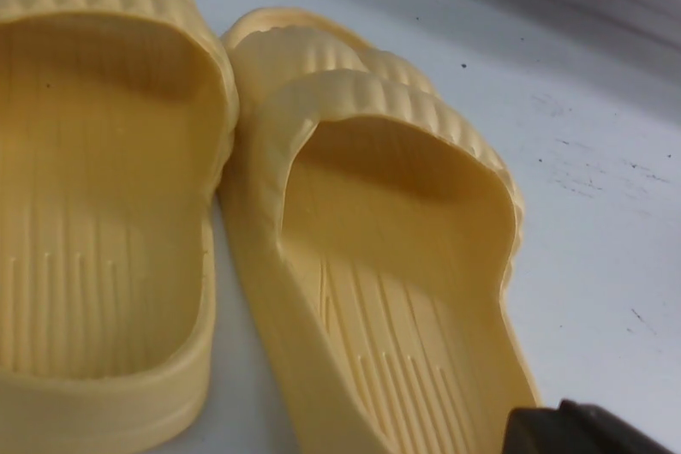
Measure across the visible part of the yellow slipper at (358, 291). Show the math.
Actual span ≈ 9.3 cm
Edge pixels: (248, 302), (508, 278)
Span in the image = sqrt((508 - 248)^2 + (302 - 278)^2) = 261 px
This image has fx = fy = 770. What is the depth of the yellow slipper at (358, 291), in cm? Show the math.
Depth = focal length * actual span / span in the image = 770 * 9.3 / 261 = 27.4 cm
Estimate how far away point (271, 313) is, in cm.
24.6
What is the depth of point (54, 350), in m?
0.20
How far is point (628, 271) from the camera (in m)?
0.36
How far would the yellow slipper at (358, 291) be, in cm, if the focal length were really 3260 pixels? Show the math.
Depth = focal length * actual span / span in the image = 3260 * 9.3 / 261 = 116.2 cm
